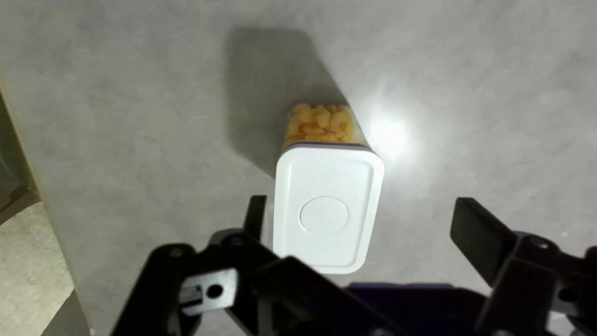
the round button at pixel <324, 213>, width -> Around 2.0in across.
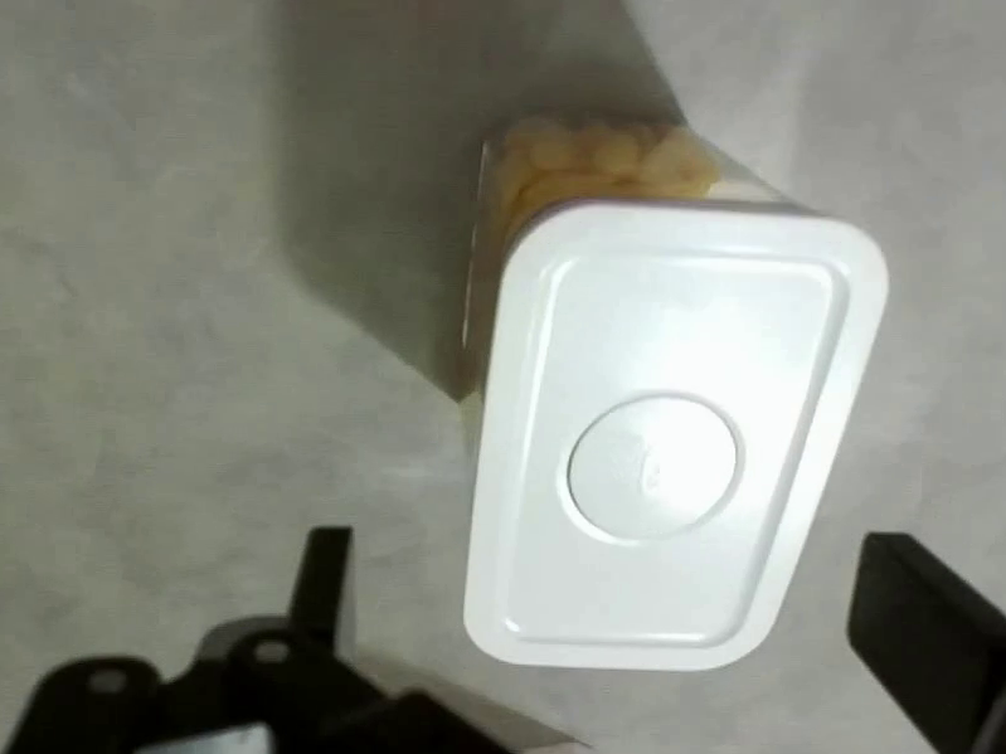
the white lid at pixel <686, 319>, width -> Around 4.1in across.
